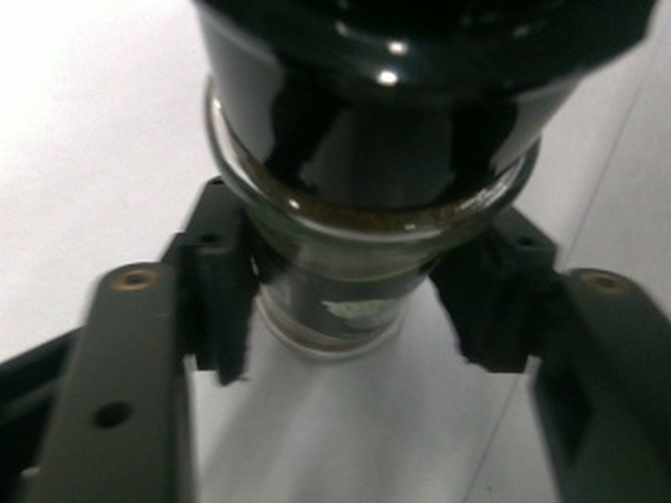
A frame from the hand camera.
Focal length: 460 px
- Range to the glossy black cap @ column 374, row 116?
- 0.032 m
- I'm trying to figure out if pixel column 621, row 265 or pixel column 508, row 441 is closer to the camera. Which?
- pixel column 508, row 441
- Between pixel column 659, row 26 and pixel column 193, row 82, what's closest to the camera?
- pixel column 193, row 82
